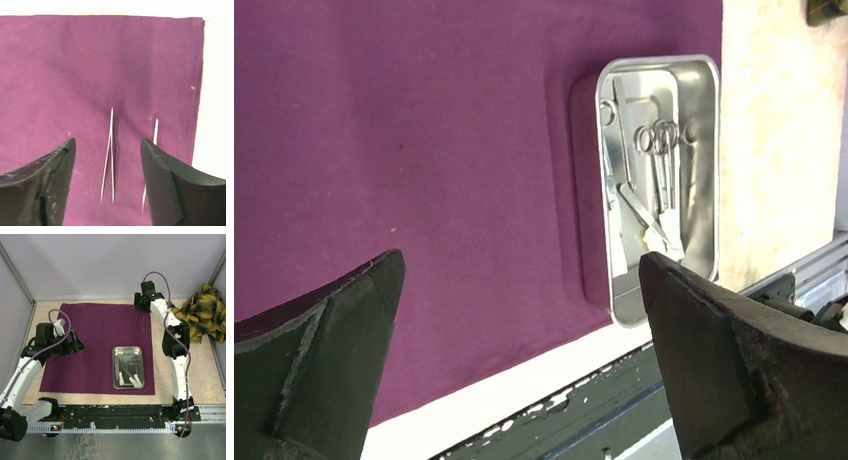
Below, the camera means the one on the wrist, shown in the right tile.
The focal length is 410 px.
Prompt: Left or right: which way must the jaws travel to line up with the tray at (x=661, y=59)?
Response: right

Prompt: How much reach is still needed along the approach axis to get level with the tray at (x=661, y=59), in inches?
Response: 9.5

